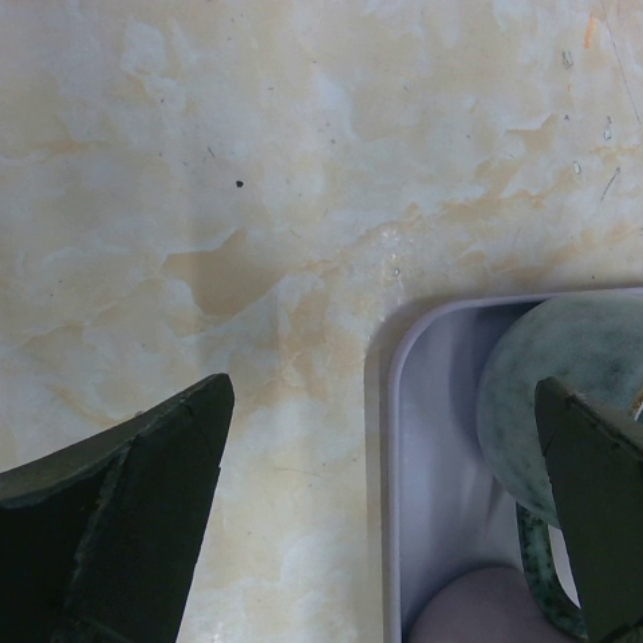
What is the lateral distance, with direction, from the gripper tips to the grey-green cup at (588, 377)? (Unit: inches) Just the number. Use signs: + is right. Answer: 2.6
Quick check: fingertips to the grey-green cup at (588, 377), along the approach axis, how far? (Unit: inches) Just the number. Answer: 0.6
